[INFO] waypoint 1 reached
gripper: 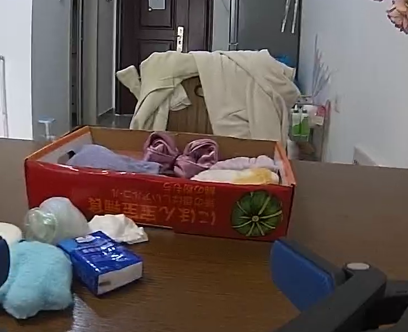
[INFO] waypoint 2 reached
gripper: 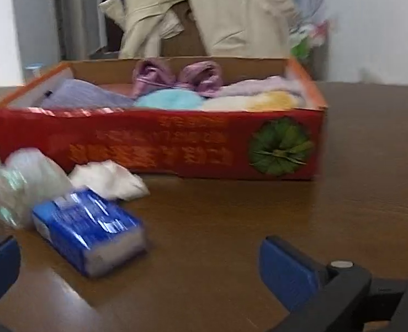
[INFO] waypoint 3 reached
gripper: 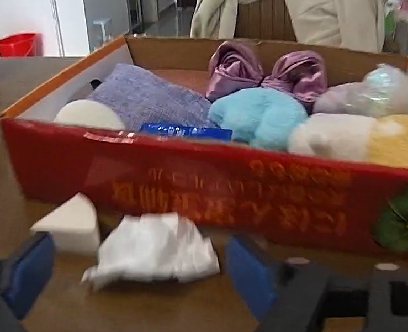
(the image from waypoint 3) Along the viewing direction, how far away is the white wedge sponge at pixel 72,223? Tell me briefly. Approximately 25 centimeters.
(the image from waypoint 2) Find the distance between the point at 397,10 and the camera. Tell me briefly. 112 centimeters from the camera.
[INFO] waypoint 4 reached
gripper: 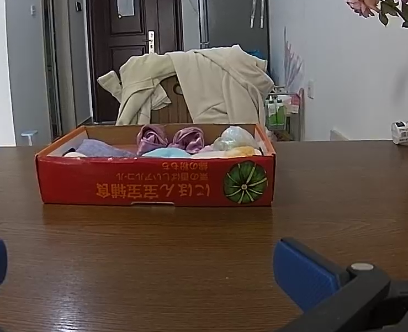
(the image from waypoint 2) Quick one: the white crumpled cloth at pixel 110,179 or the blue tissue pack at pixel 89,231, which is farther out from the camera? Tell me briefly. The white crumpled cloth, I'd say.
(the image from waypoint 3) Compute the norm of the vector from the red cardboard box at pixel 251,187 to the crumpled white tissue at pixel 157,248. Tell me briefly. Close to 6 centimeters.
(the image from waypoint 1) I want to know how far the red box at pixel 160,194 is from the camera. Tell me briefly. Estimated at 46 centimeters.
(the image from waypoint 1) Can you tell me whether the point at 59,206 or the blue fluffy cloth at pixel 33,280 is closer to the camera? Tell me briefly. The blue fluffy cloth at pixel 33,280.
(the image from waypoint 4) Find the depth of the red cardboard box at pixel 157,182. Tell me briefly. It's roughly 53 centimeters from the lens.
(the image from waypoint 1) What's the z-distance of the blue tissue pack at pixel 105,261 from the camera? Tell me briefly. Around 35 centimeters.
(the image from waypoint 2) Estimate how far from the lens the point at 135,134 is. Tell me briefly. I'd say 37 centimeters.
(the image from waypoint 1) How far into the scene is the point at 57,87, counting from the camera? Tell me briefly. Roughly 327 centimeters from the viewpoint.
